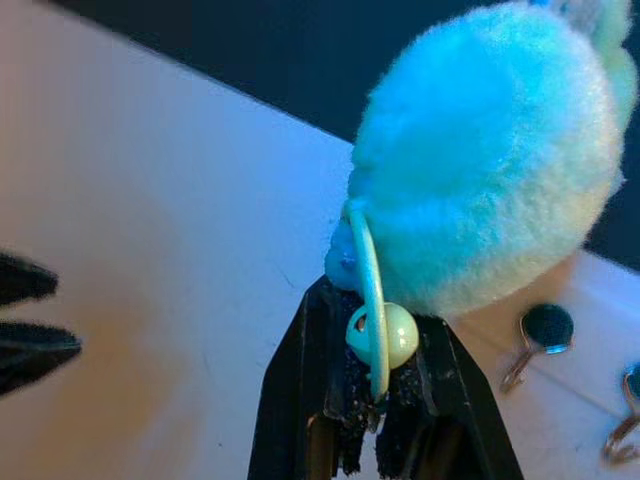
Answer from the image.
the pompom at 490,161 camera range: 73 mm
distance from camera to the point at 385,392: 69 mm
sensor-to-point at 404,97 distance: 83 mm
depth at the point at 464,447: 65 mm
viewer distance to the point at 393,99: 84 mm
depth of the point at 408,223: 78 mm
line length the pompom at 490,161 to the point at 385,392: 45 mm
